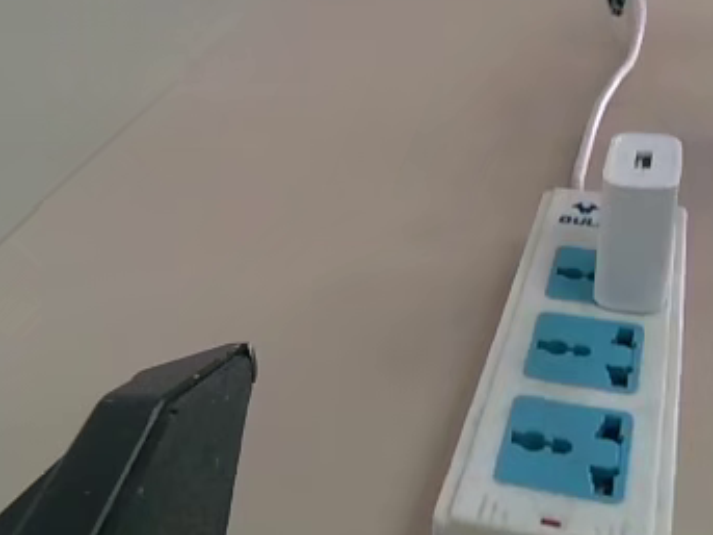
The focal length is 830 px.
<question>How wide is the white charger near (641, 173) where the fingers would close on it, in cm? Roughly is fine.</question>
<answer>2</answer>
<question>Which is closer: the power strip near (553, 506), the white charger near (641, 173)?</question>
<answer>power strip</answer>
